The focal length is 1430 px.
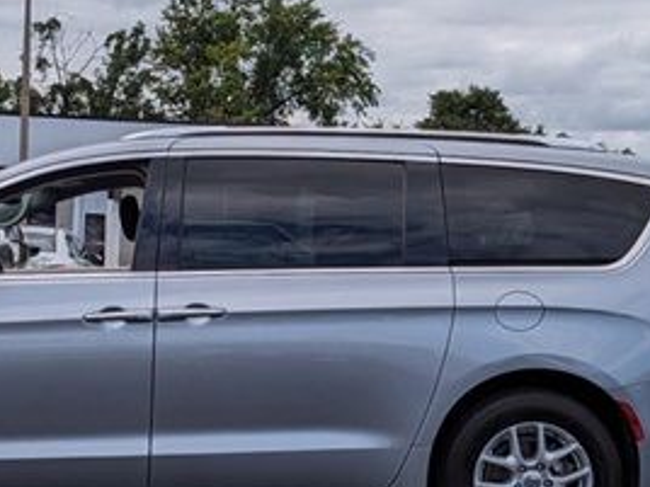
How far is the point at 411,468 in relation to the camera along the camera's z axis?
5982mm

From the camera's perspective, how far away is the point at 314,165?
6177 millimetres

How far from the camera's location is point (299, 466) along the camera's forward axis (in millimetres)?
5899

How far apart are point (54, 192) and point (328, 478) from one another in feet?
5.67

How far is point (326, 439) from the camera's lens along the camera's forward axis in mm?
5915

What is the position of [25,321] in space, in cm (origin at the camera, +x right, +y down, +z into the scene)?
(-123, 32, 581)

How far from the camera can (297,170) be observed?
6.16 meters

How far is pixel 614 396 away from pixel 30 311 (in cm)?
245

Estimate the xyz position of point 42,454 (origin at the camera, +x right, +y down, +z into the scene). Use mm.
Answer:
(-1158, 867, 5782)

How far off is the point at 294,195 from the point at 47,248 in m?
1.12

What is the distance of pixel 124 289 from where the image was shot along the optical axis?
19.4 ft

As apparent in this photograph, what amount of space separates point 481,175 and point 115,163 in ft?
5.20

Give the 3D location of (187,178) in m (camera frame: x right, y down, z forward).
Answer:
(-0.59, -0.28, 6.12)

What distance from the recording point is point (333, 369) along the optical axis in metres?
5.90

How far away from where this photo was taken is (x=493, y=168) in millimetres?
6332

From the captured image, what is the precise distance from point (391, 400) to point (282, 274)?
689mm

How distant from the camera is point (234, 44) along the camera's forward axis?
2018 inches

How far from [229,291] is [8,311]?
916mm
